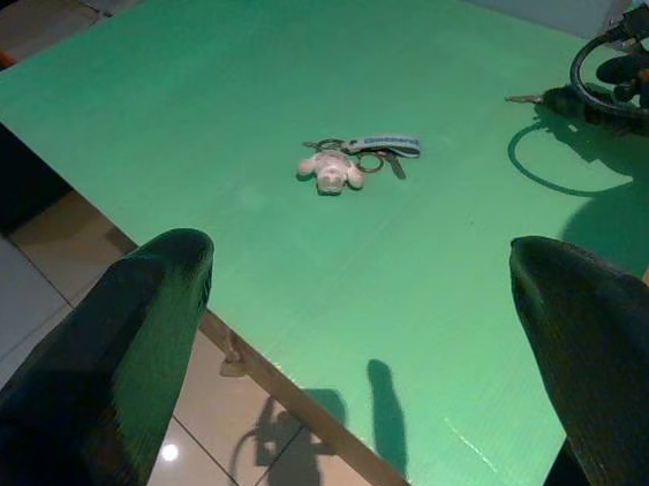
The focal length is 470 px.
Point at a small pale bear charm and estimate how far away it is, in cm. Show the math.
Pixel: (334, 168)
Endpoints: (299, 172), (361, 172)
Size in pixels = 361 - 299 = 62 px
Real size ≈ 4.8 cm
Distance from the camera = focal length · real size / size in pixels = 470 · 4.8 / 62 = 36.4 cm
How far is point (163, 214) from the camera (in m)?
0.352
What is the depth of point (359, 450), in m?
0.275
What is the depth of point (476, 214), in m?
0.346
